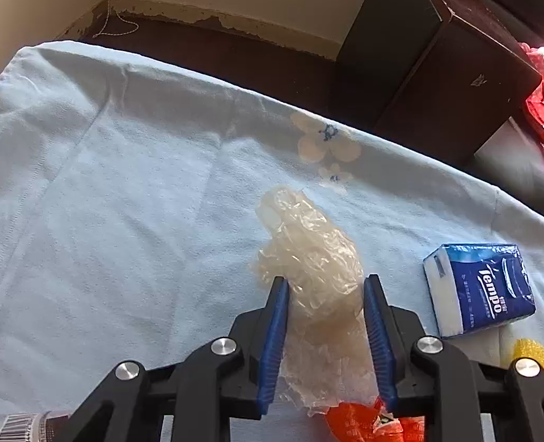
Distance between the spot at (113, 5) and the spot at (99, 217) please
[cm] 129.8 cm
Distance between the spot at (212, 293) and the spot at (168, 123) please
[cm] 10.9 cm
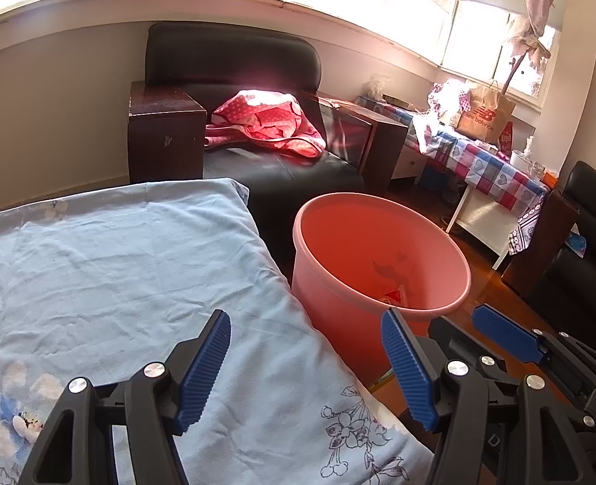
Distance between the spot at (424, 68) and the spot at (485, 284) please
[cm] 168.6 cm
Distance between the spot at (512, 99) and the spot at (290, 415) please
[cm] 228.9 cm
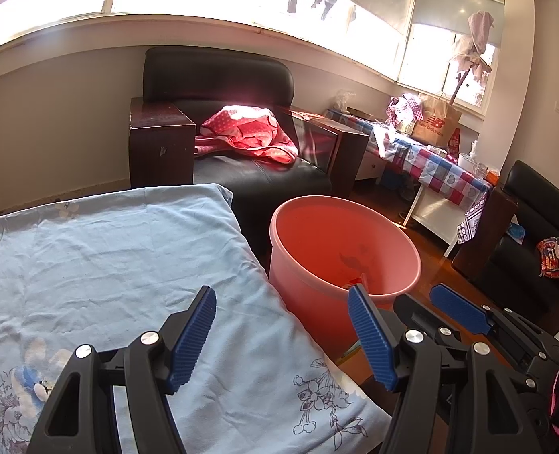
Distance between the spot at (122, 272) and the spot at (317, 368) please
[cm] 24.5 cm
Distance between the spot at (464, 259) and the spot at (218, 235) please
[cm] 143.1 cm
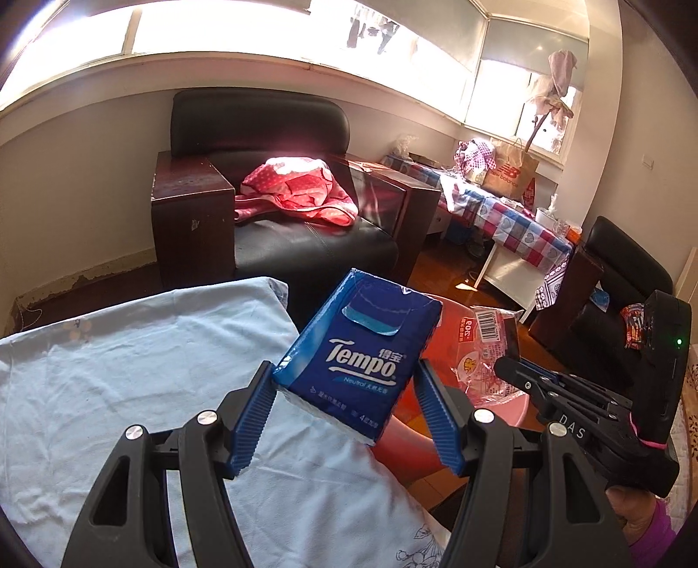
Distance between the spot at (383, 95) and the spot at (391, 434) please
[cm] 168.9 cm
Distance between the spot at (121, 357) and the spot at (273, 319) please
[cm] 19.7 cm
